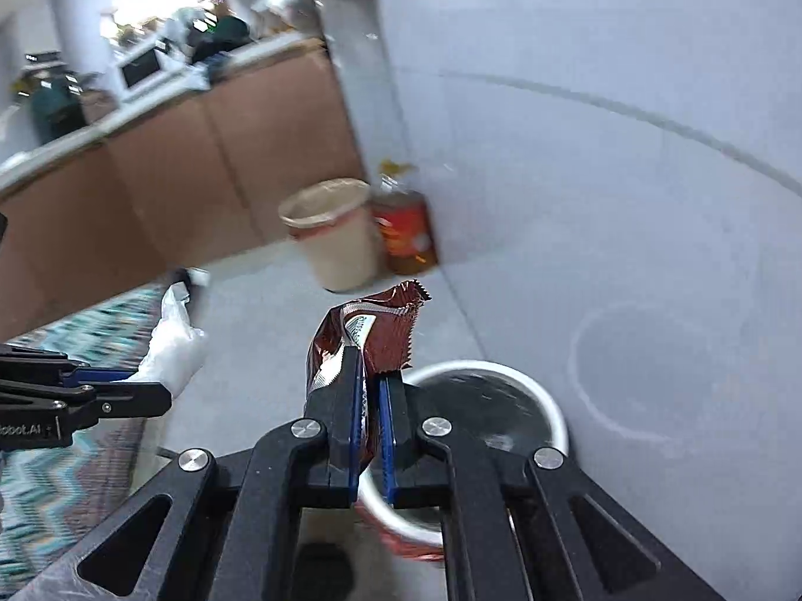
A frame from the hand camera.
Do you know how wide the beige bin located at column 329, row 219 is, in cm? 22.0 cm
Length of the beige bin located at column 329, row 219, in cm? 36.3 cm
